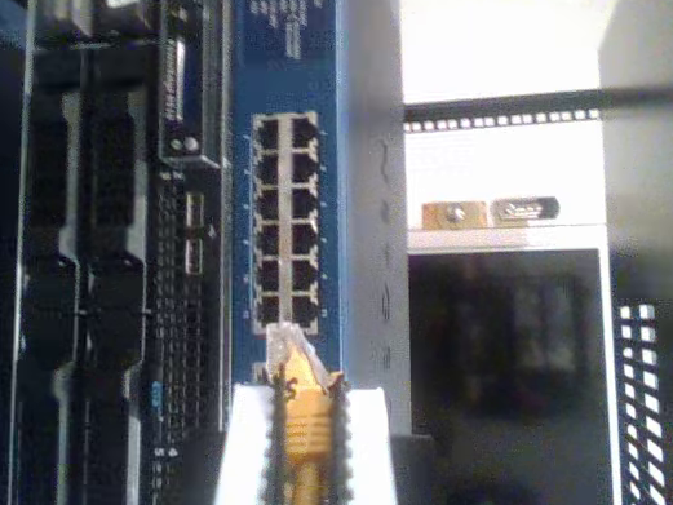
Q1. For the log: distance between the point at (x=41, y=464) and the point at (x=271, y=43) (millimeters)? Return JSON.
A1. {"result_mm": 186}

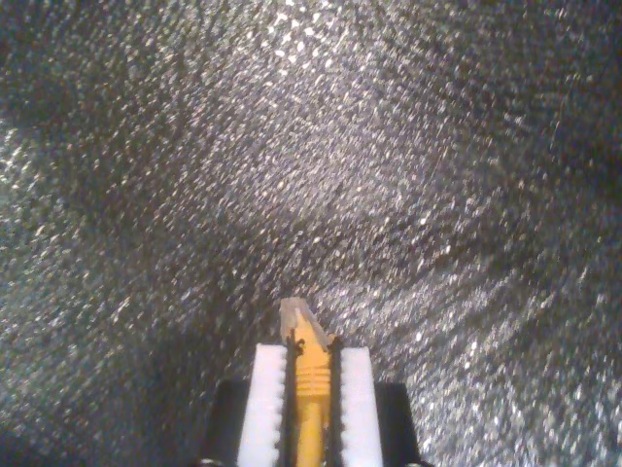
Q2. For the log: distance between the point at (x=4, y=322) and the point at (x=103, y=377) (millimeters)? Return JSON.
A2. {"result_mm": 60}

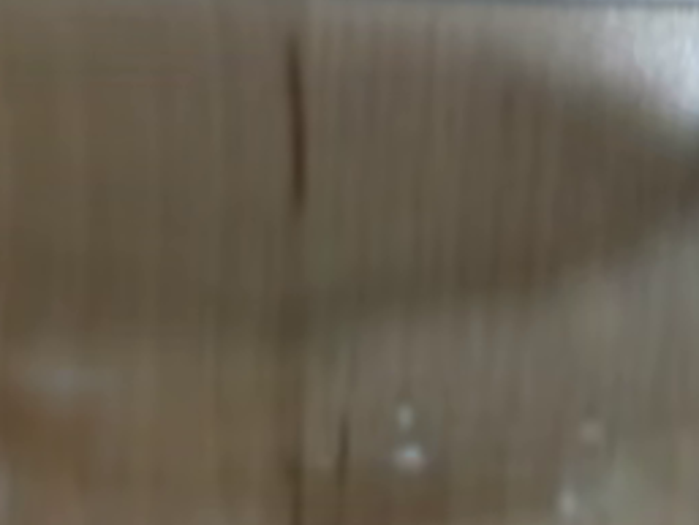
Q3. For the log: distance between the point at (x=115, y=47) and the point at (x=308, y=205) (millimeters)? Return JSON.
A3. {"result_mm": 24}

